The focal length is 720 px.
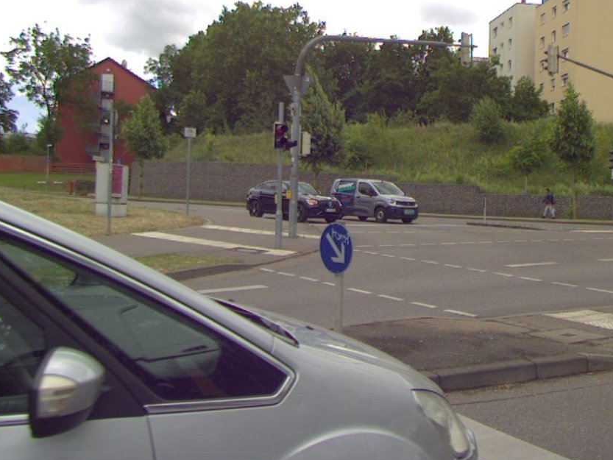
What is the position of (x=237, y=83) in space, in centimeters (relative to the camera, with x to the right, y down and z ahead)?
(-697, -1421, 7236)

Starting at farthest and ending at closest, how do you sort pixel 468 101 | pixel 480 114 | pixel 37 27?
pixel 37 27 > pixel 468 101 > pixel 480 114

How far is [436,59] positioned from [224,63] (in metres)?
20.5

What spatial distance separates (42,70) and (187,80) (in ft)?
49.5

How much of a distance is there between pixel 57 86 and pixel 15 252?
74.4 metres

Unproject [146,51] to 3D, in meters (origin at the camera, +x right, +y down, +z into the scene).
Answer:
(-17.09, -18.27, 76.63)

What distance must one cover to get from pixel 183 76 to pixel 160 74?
3.14m

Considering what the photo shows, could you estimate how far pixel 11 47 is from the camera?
241 ft

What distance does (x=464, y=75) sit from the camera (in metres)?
64.0

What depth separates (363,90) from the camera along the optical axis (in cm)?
7784

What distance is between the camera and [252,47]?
7103 cm

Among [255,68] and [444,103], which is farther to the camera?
[255,68]

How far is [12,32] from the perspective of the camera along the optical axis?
76.1 metres

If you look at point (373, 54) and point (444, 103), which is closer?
point (444, 103)

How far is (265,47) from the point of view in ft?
227

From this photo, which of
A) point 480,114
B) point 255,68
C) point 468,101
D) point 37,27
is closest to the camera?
point 480,114

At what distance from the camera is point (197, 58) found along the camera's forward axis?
73.0 meters

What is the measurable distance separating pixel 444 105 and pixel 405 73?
11.7m

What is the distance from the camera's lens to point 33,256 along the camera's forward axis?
162 centimetres

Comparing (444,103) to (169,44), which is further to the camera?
(169,44)

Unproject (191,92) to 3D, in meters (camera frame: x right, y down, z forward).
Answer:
(-11.29, -12.98, 70.58)

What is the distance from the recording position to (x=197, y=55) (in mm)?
72937

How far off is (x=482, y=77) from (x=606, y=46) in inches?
854
